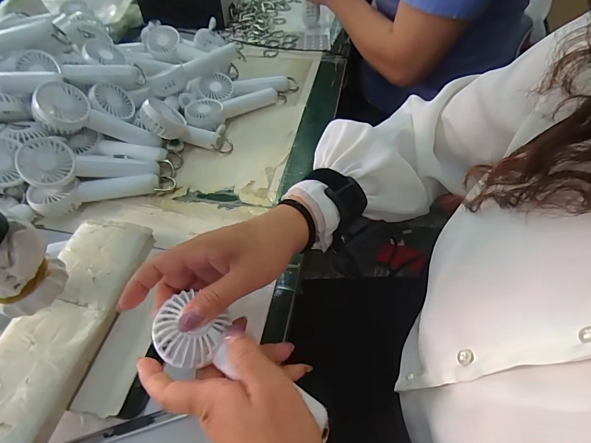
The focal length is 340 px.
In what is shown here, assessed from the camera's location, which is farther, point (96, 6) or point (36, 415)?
point (96, 6)

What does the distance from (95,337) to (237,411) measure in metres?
0.156

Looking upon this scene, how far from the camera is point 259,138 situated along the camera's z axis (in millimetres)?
513

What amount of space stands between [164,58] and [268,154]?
0.270 meters

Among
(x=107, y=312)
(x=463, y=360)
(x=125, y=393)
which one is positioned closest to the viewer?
(x=463, y=360)

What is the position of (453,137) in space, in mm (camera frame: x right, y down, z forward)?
(150, -80, 325)

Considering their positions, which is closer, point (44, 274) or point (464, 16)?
point (44, 274)

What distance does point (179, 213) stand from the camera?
0.422m

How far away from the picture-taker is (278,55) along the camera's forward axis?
662 millimetres

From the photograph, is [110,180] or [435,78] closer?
[110,180]

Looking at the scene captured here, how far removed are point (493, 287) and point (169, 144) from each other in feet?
1.415

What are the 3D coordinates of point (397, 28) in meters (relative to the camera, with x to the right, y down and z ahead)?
(0.160, -0.304, 0.537)

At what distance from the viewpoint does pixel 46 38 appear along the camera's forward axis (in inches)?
18.38

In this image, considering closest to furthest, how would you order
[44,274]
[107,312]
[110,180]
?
1. [44,274]
2. [107,312]
3. [110,180]

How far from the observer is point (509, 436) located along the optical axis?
0.170m

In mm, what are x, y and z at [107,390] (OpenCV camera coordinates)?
(-150, 135, 272)

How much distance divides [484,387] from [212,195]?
0.353 metres

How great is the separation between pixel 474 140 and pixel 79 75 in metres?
0.494

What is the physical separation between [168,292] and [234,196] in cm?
18.3

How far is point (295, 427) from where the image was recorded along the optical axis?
21.0 cm

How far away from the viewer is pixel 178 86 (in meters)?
0.520

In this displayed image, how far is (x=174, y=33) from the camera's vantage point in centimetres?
57.7

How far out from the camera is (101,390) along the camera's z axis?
0.894 feet
